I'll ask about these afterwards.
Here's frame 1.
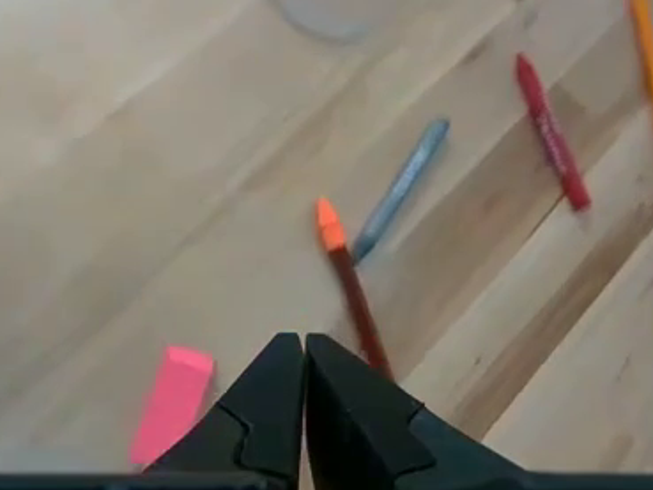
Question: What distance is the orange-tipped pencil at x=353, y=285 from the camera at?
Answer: 10.3in

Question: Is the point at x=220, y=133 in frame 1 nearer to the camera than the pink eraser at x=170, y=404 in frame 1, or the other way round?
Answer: The pink eraser at x=170, y=404 in frame 1

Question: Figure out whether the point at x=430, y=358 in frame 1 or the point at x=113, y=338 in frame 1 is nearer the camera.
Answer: The point at x=113, y=338 in frame 1

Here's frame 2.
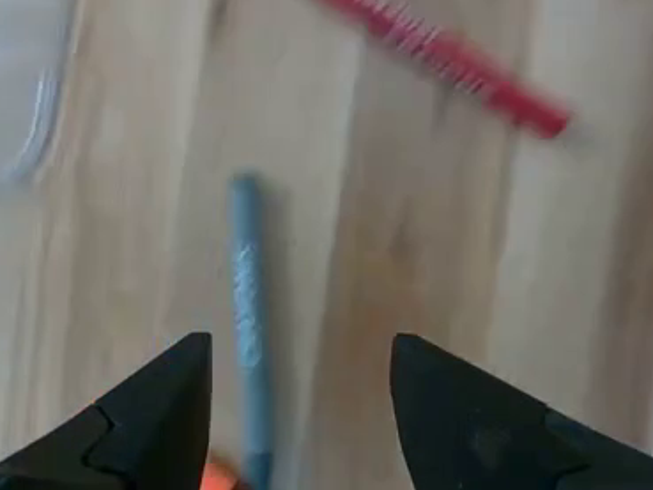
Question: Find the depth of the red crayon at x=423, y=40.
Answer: 6.2in

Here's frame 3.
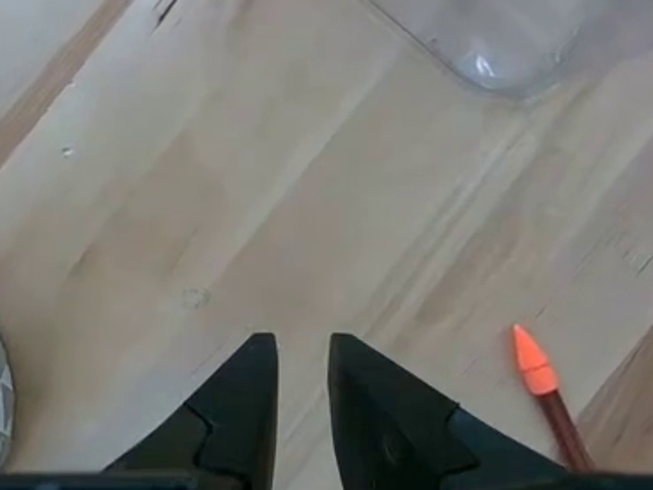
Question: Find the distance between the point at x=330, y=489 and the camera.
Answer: 8.2in

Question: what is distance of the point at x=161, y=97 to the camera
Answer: 8.1in

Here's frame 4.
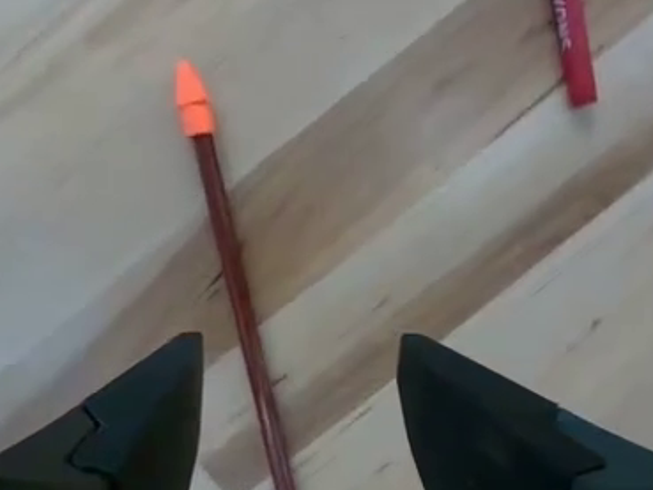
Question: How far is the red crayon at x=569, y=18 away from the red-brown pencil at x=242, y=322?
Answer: 5.9in

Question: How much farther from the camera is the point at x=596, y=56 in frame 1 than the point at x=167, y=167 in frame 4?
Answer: 5.6in

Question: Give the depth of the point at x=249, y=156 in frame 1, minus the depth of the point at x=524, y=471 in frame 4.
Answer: 7.8in

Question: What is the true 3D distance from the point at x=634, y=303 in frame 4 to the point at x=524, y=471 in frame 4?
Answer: 6.8in

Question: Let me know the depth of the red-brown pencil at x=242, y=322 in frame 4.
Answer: 7.6in

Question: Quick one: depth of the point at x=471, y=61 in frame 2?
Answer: 6.1in

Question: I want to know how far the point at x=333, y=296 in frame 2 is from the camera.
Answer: 6.2in

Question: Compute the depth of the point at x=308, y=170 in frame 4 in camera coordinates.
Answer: 7.8in

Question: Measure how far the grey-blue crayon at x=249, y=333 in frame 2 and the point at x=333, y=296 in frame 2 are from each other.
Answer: 1.0in

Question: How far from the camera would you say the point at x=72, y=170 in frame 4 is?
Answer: 7.3in

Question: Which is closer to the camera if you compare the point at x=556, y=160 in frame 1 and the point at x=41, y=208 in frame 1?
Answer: The point at x=41, y=208 in frame 1

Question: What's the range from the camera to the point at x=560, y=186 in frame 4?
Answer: 8.3in

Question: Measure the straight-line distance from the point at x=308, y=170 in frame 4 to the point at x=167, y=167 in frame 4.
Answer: 1.9in

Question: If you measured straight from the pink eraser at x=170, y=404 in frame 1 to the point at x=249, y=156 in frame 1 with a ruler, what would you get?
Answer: 4.6in

